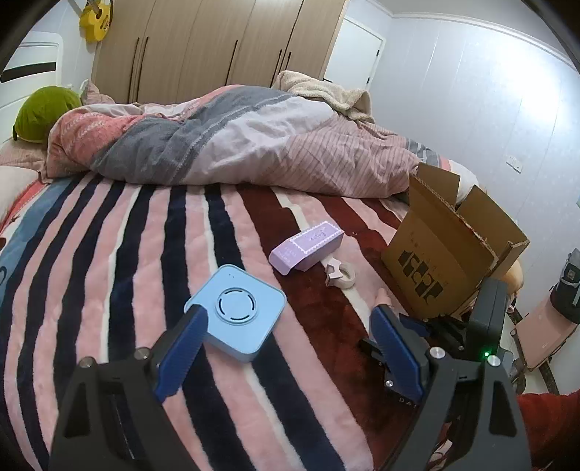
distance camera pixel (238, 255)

28.2 cm.

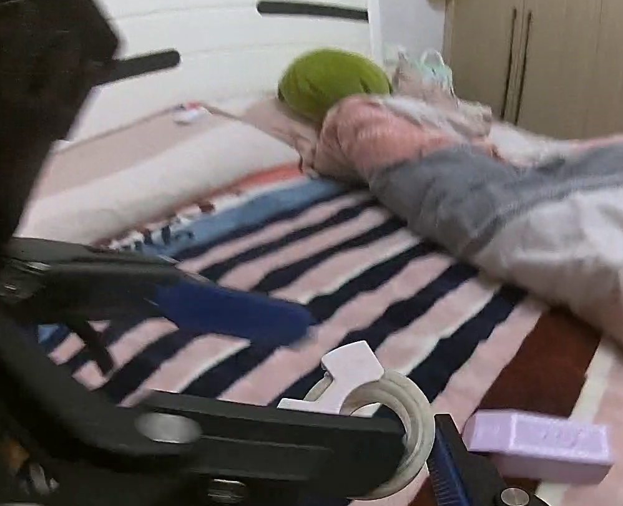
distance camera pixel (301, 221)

56.5 cm.

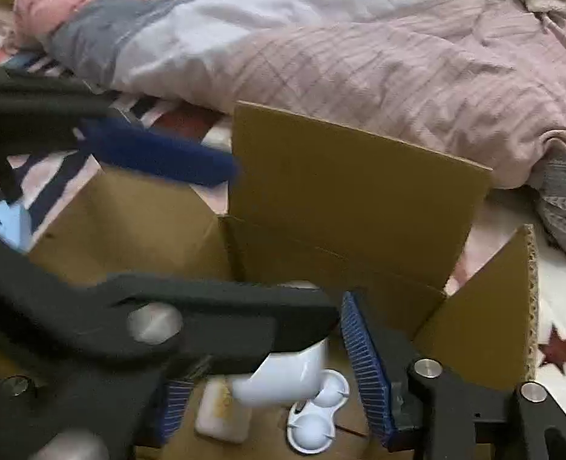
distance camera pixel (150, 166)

13.1 cm.

